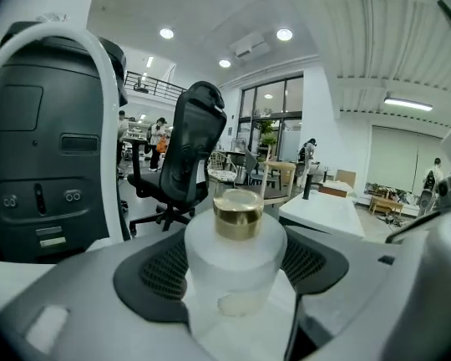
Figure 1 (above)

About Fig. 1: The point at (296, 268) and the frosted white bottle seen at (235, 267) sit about 0.04 metres from each other.
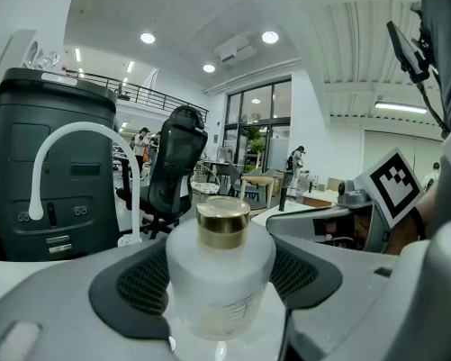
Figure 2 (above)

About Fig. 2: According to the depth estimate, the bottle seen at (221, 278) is 0.06 metres from the camera.
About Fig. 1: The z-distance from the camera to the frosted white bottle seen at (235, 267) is 0.06 metres.
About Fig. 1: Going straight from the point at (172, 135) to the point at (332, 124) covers 4.77 metres.
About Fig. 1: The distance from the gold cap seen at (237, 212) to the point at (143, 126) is 5.84 metres.
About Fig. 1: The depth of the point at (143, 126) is 4.38 metres.
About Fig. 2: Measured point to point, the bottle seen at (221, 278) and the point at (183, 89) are 7.02 metres apart.
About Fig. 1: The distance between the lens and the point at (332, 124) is 3.05 metres.
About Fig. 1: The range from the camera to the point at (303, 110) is 3.62 metres.
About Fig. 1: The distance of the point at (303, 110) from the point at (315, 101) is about 0.54 metres.
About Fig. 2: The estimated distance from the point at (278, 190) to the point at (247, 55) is 5.21 metres.
